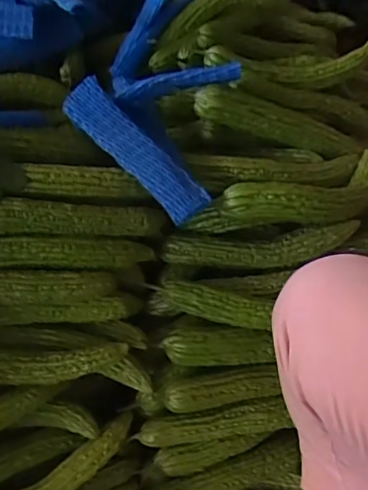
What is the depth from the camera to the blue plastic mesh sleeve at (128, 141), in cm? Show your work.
Opposite edges: (73, 90), (195, 213)
Actual size across the line of sight ≈ 22.3 cm
Apparent size = sqrt((195 - 73)^2 + (213 - 90)^2) = 173 px
Focal length ≈ 490 px
Distance = focal length * actual size / apparent size = 490 * 22.3 / 173 = 63.2 cm
